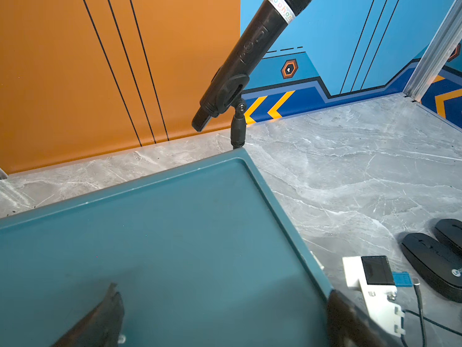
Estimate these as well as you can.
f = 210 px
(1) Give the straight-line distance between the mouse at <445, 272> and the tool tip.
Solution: Close to 0.374 m.
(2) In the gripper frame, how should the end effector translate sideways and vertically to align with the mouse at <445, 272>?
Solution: Move 0.310 m to the right and 0.149 m down.
